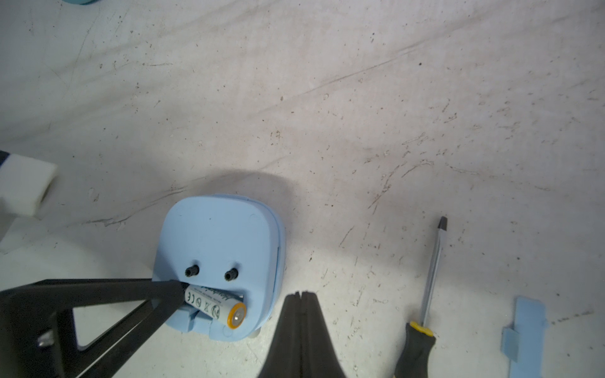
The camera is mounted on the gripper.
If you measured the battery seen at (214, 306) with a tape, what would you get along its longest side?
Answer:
4.6 cm
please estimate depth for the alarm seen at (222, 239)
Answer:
14.9 cm
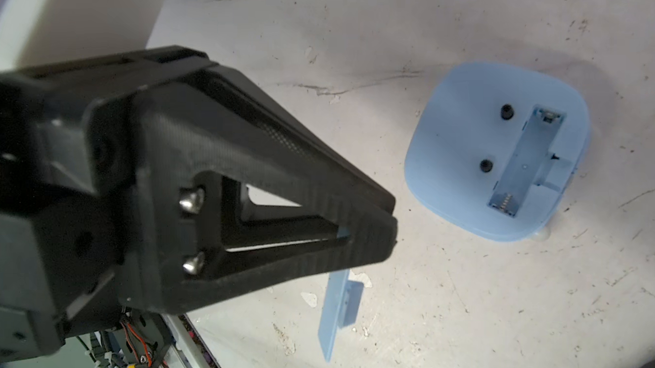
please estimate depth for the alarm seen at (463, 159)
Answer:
19.7 cm
